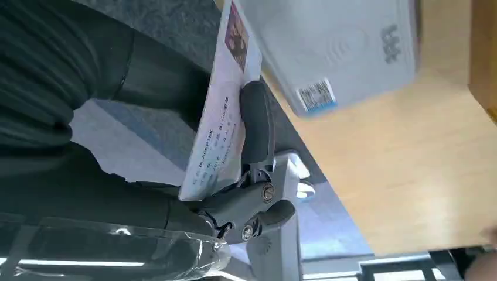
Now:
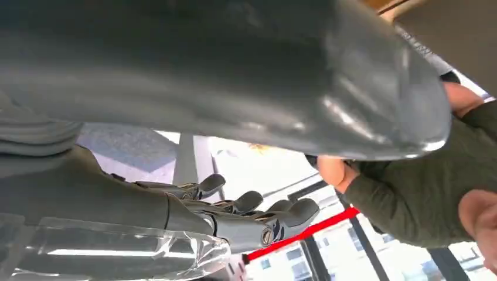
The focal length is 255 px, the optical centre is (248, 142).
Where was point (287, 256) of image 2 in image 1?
out of view
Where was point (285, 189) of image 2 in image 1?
[360, 257]
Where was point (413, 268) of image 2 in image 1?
out of view
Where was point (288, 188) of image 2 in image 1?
[364, 258]
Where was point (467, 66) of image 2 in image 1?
out of view
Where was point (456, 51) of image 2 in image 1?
out of view
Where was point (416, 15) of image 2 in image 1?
out of view
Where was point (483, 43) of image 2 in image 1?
out of view
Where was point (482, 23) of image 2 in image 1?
out of view
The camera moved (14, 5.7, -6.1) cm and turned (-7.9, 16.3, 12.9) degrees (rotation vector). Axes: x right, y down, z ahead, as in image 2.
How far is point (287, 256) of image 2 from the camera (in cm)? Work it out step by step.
In image 1: out of view, so can't triangulate
Depth by eye ≈ 316.2 cm
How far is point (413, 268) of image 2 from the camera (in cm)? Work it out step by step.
In image 1: out of view, so can't triangulate
Depth by eye ≈ 263.4 cm
